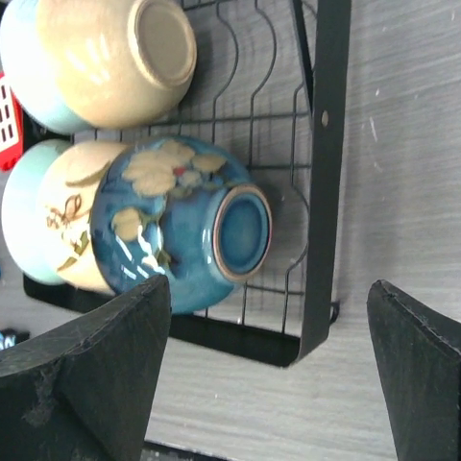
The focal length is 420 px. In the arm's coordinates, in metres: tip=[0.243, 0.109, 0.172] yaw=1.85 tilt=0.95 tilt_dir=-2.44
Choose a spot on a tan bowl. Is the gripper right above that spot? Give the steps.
Tan bowl: at (121, 43)
Spot straight below the gripper: (388, 254)
Offset right in the picture ≈ -0.144 m
Offset up in the picture ≈ 0.137 m
Picture right, in the arm's axes = (cos(yaw), sin(yaw)) = (cos(1.85), sin(1.85)) = (-0.276, 0.961)
Picture up, in the arm's axes = (-sin(yaw), cos(yaw)) = (-0.961, -0.276)
Move = offset right · picture right + offset up · picture up = -0.144 · (-0.276, 0.961) + 0.137 · (-0.961, -0.276) = (-0.092, -0.176) m
New position = tip + move = (0.243, 0.109) + (-0.092, -0.176) = (0.151, -0.067) m
Length of the move = √((-0.092)² + (-0.176)²) = 0.199 m
Lined up (within 0.02 m)? 0.199 ≥ 0.02, so no
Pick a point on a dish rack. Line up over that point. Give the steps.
Dish rack: at (262, 105)
Spot straight below the gripper: (388, 254)
Offset right in the picture ≈ -0.098 m
Offset up in the picture ≈ 0.115 m
Picture right, in the arm's axes = (cos(yaw), sin(yaw)) = (cos(1.85), sin(1.85)) = (-0.276, 0.961)
Picture up, in the arm's axes = (-sin(yaw), cos(yaw)) = (-0.961, -0.276)
Move = offset right · picture right + offset up · picture up = -0.098 · (-0.276, 0.961) + 0.115 · (-0.961, -0.276) = (-0.083, -0.126) m
New position = tip + move = (0.243, 0.109) + (-0.083, -0.126) = (0.160, -0.017) m
Length of the move = √((-0.083)² + (-0.126)²) = 0.151 m
Lined up before the move (within 0.02 m)? 0.151 ≥ 0.02, so no
